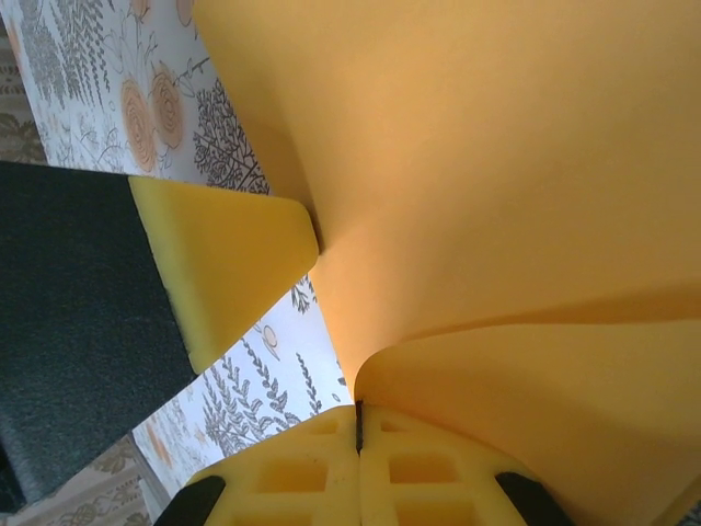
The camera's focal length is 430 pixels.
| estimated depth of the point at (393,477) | 2.7 inches |
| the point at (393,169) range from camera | 3.1 inches |
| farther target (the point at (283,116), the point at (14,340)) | The point at (283,116) |
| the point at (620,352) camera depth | 2.2 inches |
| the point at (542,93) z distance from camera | 2.3 inches |
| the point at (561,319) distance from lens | 2.5 inches |
